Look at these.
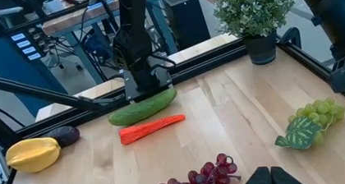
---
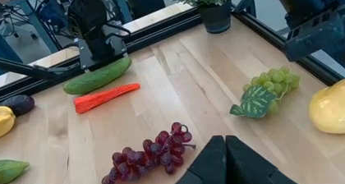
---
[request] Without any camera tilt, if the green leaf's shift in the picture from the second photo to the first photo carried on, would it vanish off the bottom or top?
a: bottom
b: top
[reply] a
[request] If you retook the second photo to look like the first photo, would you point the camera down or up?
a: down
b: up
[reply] b
